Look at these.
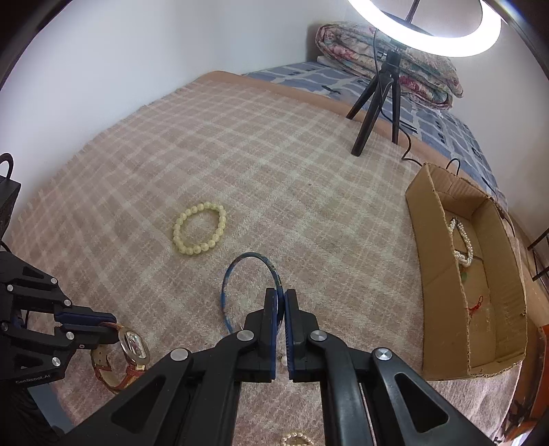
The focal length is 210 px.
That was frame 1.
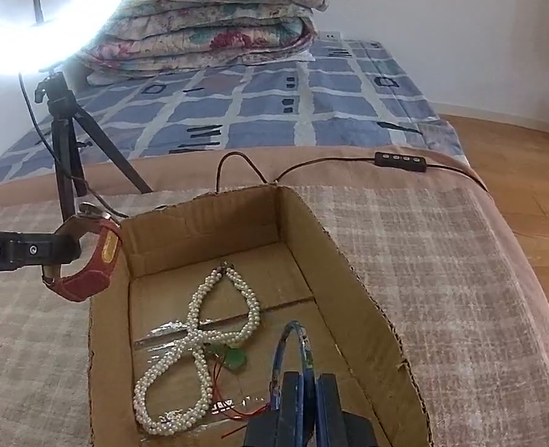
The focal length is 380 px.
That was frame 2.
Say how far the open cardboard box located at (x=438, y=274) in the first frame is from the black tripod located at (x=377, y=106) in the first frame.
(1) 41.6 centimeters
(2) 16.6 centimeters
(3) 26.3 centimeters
(3) 26.3 centimeters
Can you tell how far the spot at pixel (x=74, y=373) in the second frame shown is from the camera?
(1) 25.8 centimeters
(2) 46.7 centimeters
(1) 25.8 centimeters
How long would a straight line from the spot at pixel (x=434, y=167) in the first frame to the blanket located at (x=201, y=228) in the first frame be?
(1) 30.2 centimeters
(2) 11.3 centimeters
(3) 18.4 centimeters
(1) 30.2 centimeters
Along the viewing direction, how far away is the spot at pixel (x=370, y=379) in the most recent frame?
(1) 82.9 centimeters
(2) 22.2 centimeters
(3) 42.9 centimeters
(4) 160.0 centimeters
(2) 22.2 centimeters
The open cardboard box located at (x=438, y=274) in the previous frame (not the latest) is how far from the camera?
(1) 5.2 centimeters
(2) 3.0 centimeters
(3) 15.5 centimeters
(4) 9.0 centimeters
(3) 15.5 centimeters
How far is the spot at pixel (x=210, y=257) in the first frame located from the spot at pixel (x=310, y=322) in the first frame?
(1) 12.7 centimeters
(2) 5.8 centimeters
(1) 12.7 centimeters
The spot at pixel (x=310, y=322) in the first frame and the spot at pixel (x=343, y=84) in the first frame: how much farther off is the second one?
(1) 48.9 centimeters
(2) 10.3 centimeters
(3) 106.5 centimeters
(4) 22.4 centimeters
(1) 48.9 centimeters
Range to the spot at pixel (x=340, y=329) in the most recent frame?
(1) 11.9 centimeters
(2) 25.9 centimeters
(2) 25.9 centimeters
